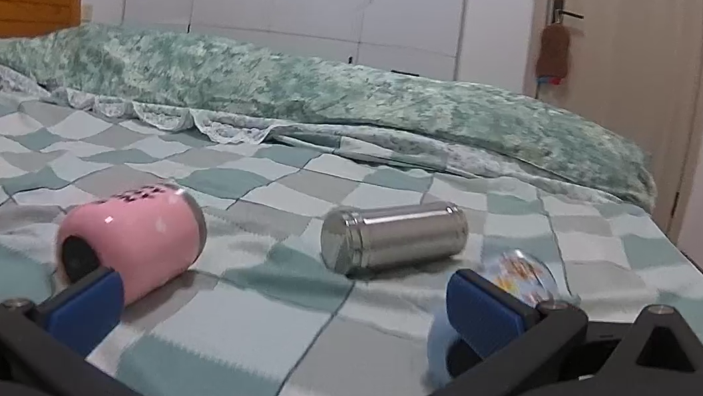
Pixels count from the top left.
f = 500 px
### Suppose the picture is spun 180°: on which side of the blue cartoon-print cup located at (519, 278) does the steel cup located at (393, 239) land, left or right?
right

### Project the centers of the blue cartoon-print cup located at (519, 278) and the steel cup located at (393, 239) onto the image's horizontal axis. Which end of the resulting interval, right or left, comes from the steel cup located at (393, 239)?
left

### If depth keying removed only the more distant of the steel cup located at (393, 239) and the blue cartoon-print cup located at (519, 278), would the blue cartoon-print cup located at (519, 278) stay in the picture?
yes

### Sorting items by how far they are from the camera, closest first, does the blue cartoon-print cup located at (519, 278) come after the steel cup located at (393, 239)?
no

